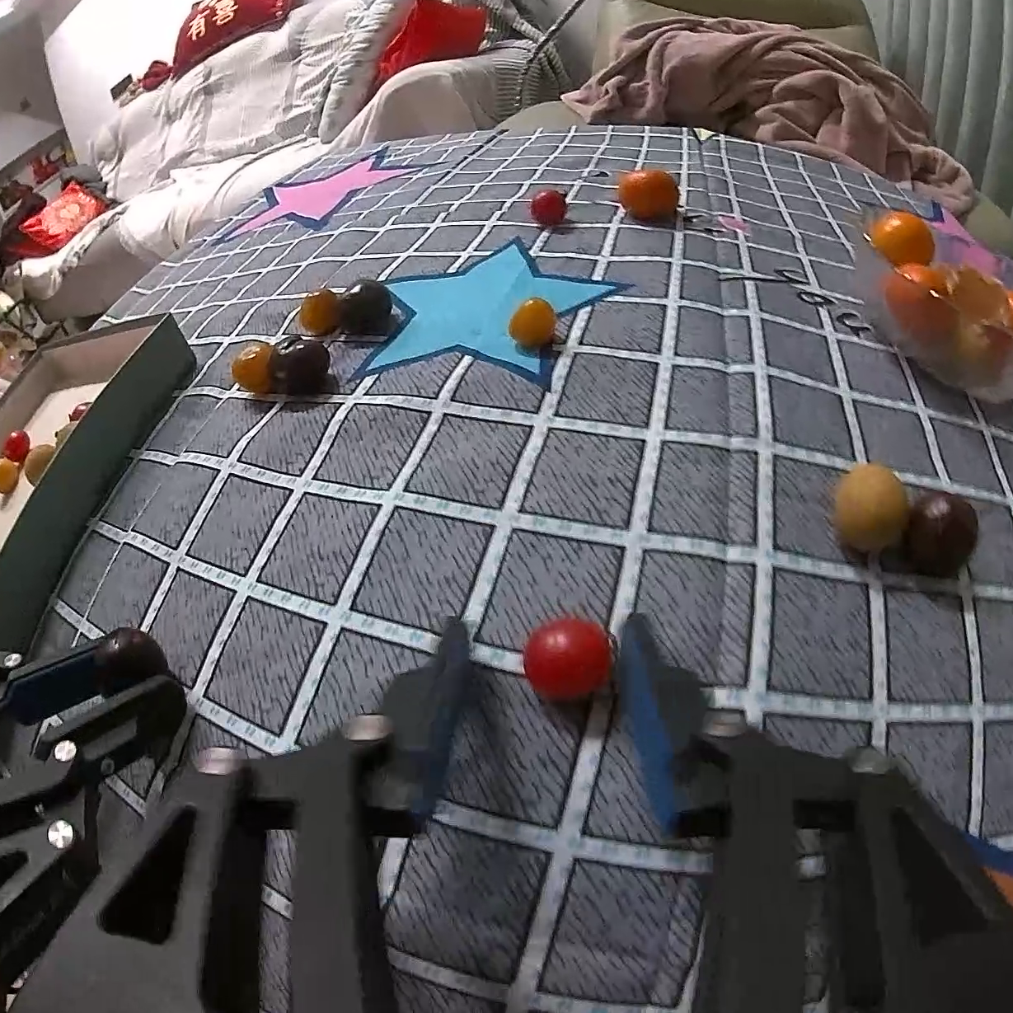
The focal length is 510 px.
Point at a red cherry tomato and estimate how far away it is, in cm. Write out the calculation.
Location: (565, 654)
Edge pixels: (524, 661), (611, 656)
Size in pixels = sqrt((611 - 524)^2 + (661 - 656)^2) = 87 px
Physical size: about 2.0 cm
Depth = focal length * physical size / size in pixels = 510 * 2.0 / 87 = 11.7 cm
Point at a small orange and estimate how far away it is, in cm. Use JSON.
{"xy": [648, 192], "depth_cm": 25.5}
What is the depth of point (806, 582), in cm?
13.1
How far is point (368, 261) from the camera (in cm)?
26.7
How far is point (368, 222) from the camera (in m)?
0.31
